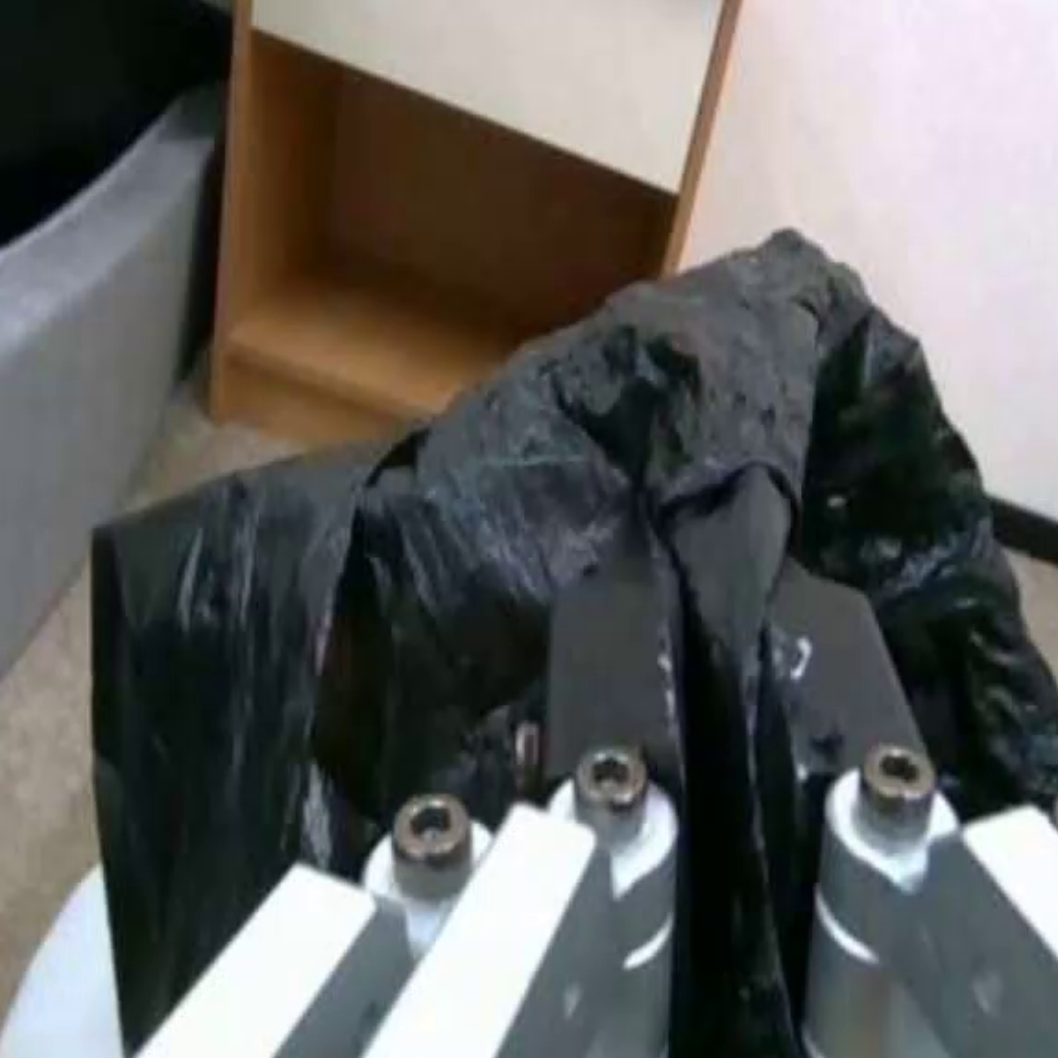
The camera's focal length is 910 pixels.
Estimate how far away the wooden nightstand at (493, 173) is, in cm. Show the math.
Actual span: about 40.8 cm
Opposite edges: (228, 156), (696, 187)
Span in the image = sqrt((696 - 228)^2 + (187 - 156)^2) = 469 px
Distance = focal length * actual span / span in the image = 910 * 40.8 / 469 = 79.2 cm
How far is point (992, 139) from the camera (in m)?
1.091
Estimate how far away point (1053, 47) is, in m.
1.058
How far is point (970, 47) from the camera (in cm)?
105.9
